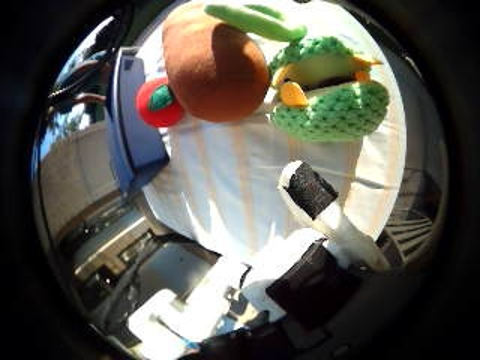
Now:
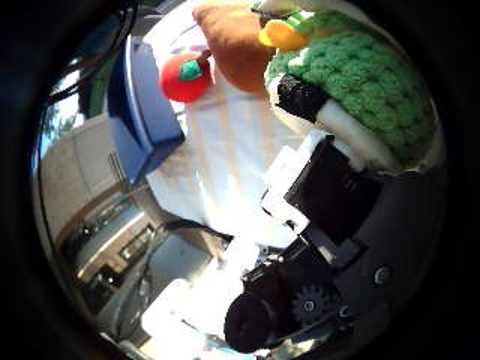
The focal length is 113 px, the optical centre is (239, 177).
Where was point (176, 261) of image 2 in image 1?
[173, 268]
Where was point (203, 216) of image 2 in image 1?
[191, 231]
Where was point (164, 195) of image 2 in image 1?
[157, 208]
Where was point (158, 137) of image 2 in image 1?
[139, 161]
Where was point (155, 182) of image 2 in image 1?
[148, 194]
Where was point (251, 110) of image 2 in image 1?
[225, 137]
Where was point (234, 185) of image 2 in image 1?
[214, 209]
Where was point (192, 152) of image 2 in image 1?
[177, 172]
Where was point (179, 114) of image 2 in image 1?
[164, 135]
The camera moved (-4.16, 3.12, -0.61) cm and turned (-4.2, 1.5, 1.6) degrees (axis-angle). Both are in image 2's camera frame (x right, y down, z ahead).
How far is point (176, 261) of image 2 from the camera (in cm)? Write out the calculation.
In image 1: (173, 268)
Lens distortion: too large to triangulate
Depth by eye ≈ 274.0 cm
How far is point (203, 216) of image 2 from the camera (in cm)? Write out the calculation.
In image 1: (191, 231)
Lens distortion: too large to triangulate
Depth by eye ≈ 32.8 cm
